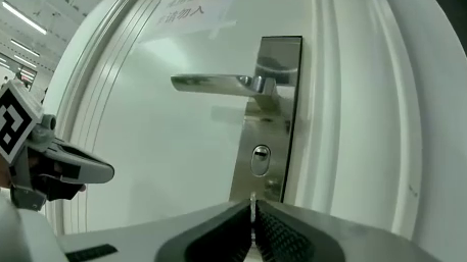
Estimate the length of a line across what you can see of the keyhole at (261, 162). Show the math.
Real size ≈ 4.0 cm
Opposite edges: (261, 145), (261, 176)
Size in the image = 176 - 145 = 31 px
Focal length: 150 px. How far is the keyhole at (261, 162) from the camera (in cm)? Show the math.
Depth = focal length × real size / size in the image = 150 × 4.0 / 31 = 19.4 cm
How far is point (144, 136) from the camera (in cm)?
26.5
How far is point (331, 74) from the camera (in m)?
0.177
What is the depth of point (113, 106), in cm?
32.1
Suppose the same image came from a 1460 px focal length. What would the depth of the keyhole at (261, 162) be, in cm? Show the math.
Depth = focal length × real size / size in the image = 1460 × 4.0 / 31 = 188.4 cm
